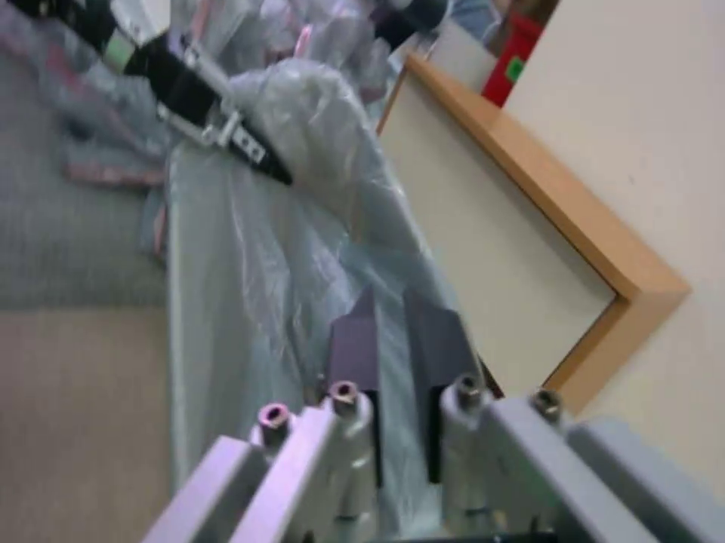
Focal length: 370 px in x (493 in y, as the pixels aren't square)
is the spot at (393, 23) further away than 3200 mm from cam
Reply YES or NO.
NO
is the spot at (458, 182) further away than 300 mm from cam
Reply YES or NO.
YES
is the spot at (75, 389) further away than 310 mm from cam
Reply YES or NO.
YES
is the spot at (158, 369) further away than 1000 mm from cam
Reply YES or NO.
NO
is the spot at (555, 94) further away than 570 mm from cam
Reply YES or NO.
YES
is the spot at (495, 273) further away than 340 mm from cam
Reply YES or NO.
YES
